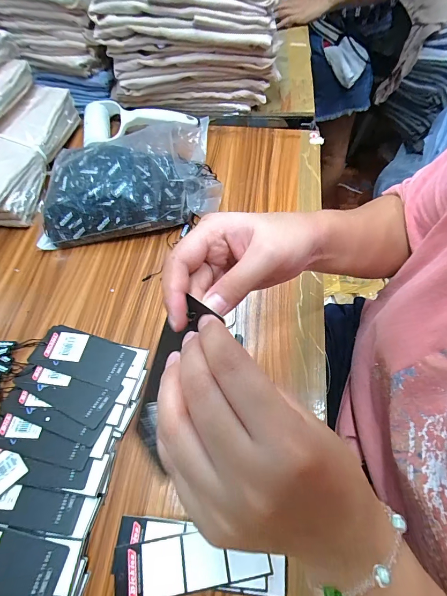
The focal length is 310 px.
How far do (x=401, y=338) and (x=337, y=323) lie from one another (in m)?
0.20

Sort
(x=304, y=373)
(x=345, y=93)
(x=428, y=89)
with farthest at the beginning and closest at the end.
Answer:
(x=428, y=89)
(x=345, y=93)
(x=304, y=373)

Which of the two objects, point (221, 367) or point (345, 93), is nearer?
point (221, 367)

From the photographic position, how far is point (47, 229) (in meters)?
0.41

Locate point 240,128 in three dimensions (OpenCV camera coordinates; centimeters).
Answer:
(3.0, -30.0, 54.8)

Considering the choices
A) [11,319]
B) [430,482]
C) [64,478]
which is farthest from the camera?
[11,319]

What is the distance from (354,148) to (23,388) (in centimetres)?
208.1

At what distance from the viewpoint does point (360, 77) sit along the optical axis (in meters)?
0.91

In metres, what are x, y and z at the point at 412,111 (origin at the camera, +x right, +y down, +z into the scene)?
(0.773, -0.764, 1.264)

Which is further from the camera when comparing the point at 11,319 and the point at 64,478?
the point at 11,319

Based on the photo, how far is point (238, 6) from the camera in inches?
17.11

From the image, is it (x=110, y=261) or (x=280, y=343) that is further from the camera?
(x=110, y=261)

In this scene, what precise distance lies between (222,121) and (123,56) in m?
0.18

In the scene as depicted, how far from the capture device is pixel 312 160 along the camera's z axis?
1.656ft

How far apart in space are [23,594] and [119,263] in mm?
330

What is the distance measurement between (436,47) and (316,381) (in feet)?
4.83

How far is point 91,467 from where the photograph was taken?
286 millimetres

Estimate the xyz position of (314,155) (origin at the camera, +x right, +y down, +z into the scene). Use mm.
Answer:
(152, -237, 513)

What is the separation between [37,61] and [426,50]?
137.8cm

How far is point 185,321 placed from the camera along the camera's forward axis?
6.67 inches

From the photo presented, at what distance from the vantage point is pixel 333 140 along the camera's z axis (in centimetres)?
109.3

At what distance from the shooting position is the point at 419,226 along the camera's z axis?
29.8cm

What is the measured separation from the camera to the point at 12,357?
1.160 ft
